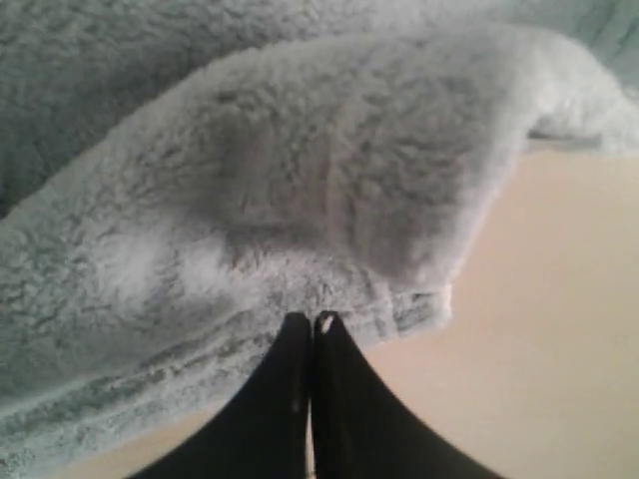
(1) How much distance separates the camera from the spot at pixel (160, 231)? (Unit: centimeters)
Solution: 9.0 cm, roughly.
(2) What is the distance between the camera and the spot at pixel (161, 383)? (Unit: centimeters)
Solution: That's 12.8 cm.
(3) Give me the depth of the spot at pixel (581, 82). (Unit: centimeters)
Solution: It's 6.7 cm away.
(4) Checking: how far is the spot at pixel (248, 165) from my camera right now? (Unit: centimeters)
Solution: Estimated at 8.1 cm.
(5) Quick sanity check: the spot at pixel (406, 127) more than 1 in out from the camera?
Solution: yes
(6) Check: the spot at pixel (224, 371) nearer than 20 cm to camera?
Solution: yes
